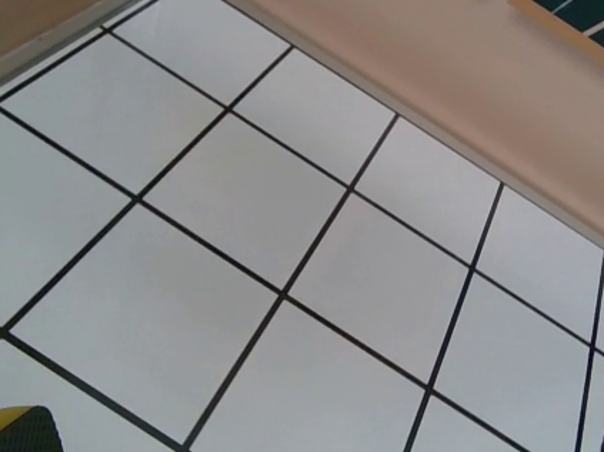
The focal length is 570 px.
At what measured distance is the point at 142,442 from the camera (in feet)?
0.842

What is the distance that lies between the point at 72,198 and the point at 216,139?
10.1cm

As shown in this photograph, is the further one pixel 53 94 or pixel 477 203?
pixel 477 203

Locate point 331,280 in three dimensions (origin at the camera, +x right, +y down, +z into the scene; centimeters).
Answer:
(1.8, 3.3, 34.0)

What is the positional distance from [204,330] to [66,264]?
0.078 metres

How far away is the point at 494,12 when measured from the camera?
406 millimetres

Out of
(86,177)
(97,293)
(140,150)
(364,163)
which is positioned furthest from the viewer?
(364,163)

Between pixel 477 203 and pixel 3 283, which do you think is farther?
pixel 477 203

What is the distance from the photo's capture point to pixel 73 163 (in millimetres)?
326

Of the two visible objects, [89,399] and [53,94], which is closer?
[89,399]

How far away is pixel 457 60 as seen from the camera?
17.43 inches

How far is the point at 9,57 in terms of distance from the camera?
1.166ft

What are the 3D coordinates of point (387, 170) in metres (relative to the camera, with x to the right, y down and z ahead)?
(0.062, -0.040, 0.409)

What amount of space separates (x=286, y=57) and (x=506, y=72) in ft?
0.560

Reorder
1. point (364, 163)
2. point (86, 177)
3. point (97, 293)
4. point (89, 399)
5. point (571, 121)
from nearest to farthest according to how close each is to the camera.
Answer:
point (89, 399) → point (97, 293) → point (86, 177) → point (364, 163) → point (571, 121)

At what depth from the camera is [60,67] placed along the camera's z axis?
0.362 meters

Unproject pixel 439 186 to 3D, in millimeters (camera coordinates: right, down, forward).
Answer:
(102, -30, 419)

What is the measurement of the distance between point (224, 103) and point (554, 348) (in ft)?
0.913

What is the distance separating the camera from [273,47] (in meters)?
0.443

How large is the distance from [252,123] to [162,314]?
15.6 cm

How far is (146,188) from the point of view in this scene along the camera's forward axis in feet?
1.093

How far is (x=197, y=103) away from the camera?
384mm

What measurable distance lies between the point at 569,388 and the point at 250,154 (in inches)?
10.07
